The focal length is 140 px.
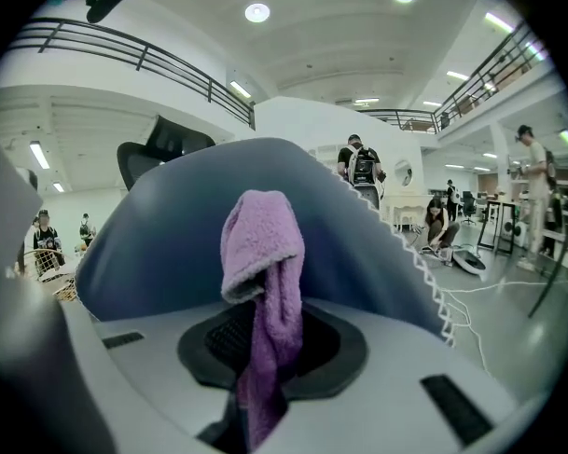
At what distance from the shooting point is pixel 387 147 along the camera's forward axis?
7.079 feet

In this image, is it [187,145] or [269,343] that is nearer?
[269,343]

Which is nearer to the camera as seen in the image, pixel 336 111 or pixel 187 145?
pixel 187 145

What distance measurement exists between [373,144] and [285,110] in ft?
6.614

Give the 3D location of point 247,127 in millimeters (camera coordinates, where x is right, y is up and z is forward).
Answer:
(-794, 2230, 2686)

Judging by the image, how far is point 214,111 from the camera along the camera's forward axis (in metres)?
1.814

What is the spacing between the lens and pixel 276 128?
2.805 meters

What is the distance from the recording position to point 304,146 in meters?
2.658

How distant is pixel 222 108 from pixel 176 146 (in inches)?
112.69

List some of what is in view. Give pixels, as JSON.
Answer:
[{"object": "cloth", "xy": [262, 251]}]

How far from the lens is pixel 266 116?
282.9 centimetres

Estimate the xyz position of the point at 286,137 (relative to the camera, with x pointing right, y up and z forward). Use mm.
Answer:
(72, 1954, 2762)

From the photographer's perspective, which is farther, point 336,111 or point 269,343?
point 336,111

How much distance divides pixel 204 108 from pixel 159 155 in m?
2.267

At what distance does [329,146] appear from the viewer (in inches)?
96.04

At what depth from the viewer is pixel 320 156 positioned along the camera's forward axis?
2536mm

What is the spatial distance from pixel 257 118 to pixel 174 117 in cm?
206.1

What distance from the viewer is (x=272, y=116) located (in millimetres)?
2781
